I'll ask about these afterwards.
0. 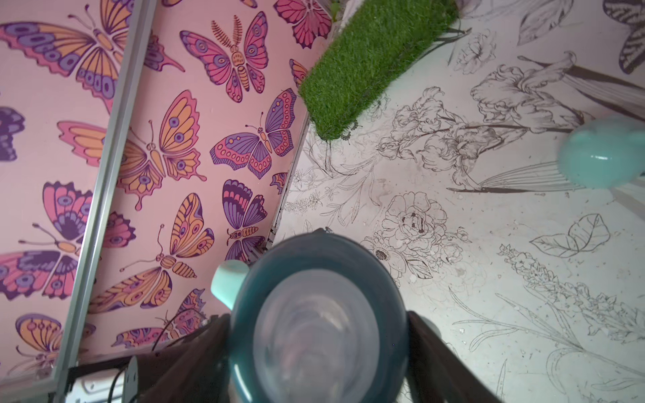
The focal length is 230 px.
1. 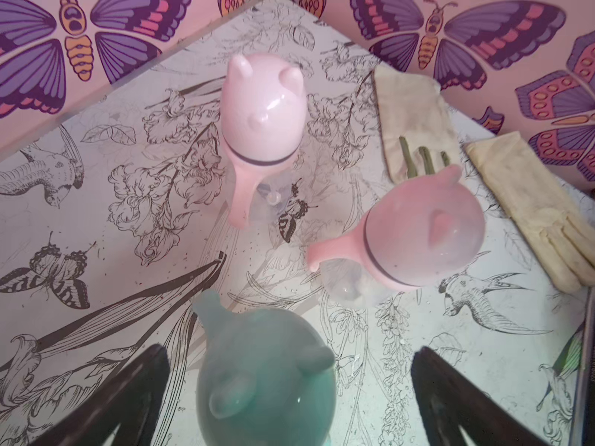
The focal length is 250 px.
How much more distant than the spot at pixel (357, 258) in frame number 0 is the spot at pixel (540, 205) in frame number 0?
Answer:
Approximately 19.8 cm.
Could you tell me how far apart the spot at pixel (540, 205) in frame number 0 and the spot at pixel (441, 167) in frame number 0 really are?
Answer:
Estimated: 13.1 cm.
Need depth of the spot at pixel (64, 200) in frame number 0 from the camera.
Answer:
Looks like 43.7 cm.
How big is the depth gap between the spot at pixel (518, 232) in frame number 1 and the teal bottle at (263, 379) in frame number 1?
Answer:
The spot at pixel (518, 232) in frame number 1 is 29.4 cm farther back.
